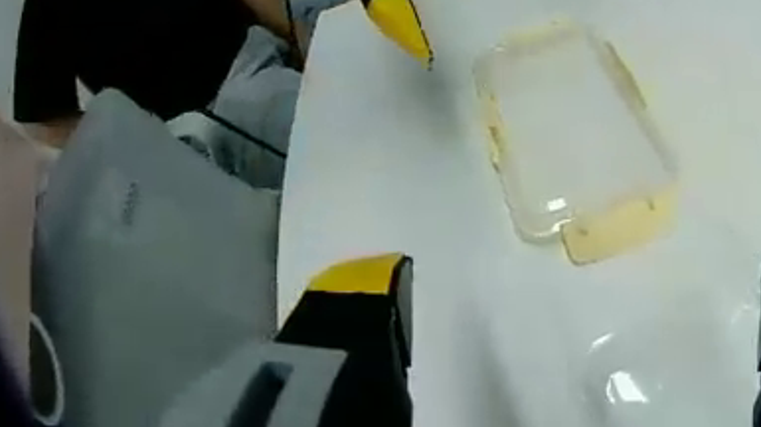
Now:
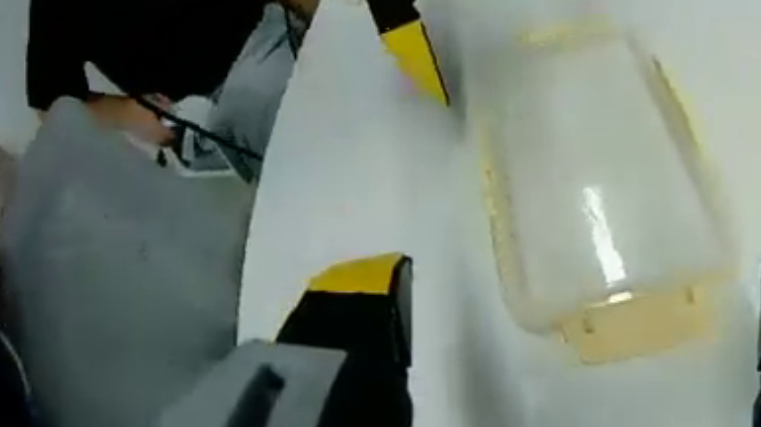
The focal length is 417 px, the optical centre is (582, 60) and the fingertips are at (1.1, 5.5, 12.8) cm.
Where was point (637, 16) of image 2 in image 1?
[595, 19]
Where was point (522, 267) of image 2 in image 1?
[520, 195]
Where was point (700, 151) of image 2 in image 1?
[647, 108]
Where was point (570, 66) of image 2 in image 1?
[542, 58]
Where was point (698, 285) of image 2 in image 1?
[657, 198]
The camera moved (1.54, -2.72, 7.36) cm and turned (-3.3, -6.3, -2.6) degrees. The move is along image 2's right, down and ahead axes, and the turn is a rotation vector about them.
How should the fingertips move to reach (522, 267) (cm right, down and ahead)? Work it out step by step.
Match in image 1: (520, 195)
Lens distortion: too large to triangulate
Depth: about 17.2 cm
Right of the camera: about -2.7 cm
Down from the camera: about 9.5 cm
Offset = (right, down, depth) - fingertips = (-2.7, 9.5, 17.2) - (1.1, 5.5, 12.8) = (-3.8, 4.0, 4.4) cm
Between the fingers? no
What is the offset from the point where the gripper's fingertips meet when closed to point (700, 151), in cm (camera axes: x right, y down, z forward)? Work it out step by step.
Match in image 1: (647, 108)
Lens distortion: small
Without the rotation = (647, 108) rotated by (3.3, 6.3, 2.6) degrees = (693, 89)
Shift in y = 89 - 151 = -62 px
Pixels from centre = 89 - 60 = 29 px
Depth = (focal length * move down - pixels from centre * move ahead) / shift = (417 * (-2.72) - 29 * 7.36) / (-62) = (-1134.24 - 213.44) / (-62) = -1347.68 / (-62) = 21.7 cm
Right of the camera: about 6.4 cm
Down from the camera: about 4.9 cm
Offset = (right, down, depth) - fingertips = (6.4, 4.9, 21.7) - (1.1, 5.5, 12.8) = (5.3, -0.6, 8.9) cm
Between the fingers? no
